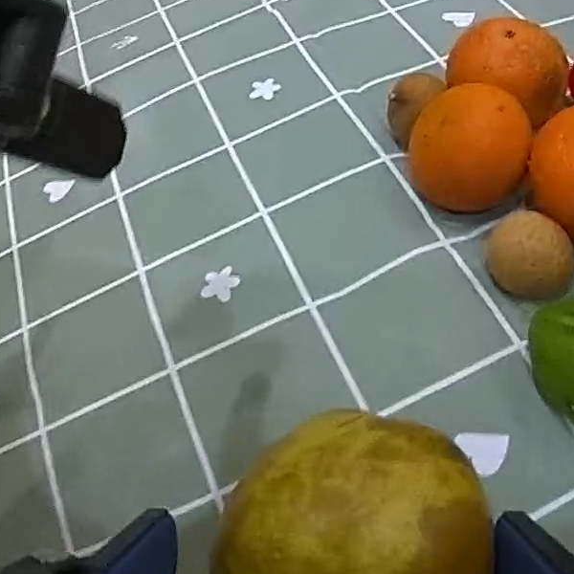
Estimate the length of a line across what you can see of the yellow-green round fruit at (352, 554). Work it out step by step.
Real span ≈ 5.1 cm
Edges: (212, 554), (492, 554)
Span in the image = 492 - 212 = 280 px
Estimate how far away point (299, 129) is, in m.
0.28
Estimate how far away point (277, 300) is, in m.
0.24
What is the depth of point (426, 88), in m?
0.25
